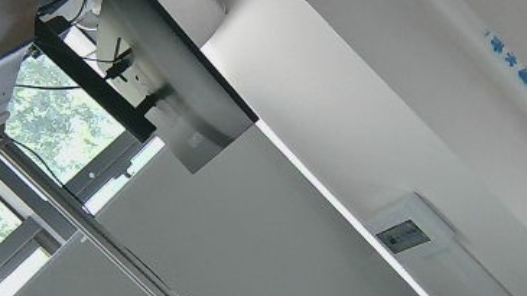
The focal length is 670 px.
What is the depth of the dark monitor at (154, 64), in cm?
112.4
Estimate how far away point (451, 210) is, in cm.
259.2
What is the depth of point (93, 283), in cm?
247.6
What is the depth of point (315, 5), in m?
2.325
